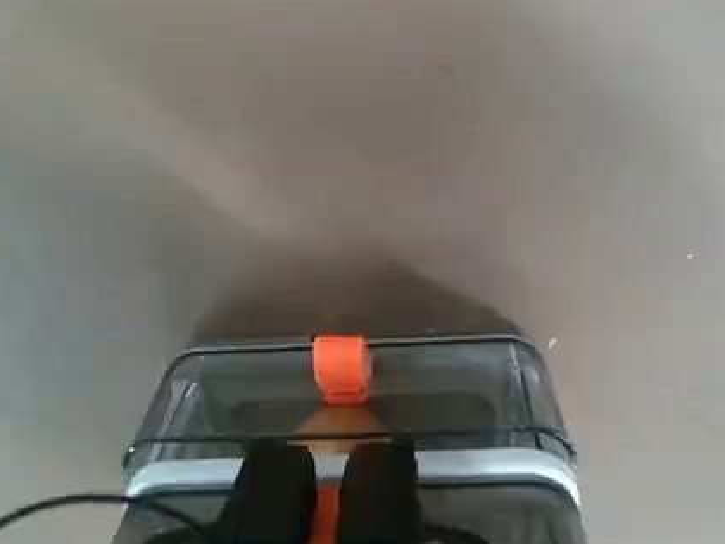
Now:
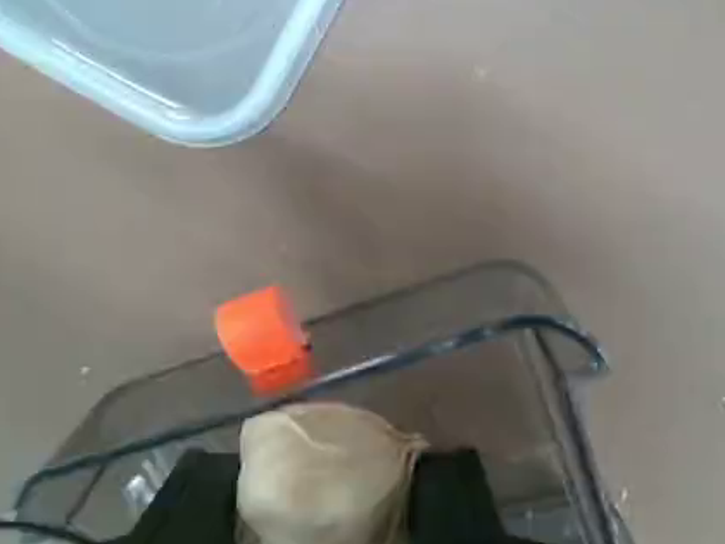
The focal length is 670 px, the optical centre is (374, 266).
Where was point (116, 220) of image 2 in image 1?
out of view
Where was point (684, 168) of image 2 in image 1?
out of view
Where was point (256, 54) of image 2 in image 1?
out of view
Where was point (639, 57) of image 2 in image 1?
out of view
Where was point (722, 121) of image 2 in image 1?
out of view
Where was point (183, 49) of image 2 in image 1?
out of view
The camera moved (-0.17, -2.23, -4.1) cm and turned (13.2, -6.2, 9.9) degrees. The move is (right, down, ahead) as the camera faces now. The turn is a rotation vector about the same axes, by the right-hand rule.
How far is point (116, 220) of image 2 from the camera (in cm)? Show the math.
Match in image 1: out of view, so can't triangulate
Estimated depth ≈ 21.9 cm
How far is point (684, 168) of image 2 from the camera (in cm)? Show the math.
Match in image 1: out of view, so can't triangulate
Estimated depth ≈ 20.2 cm
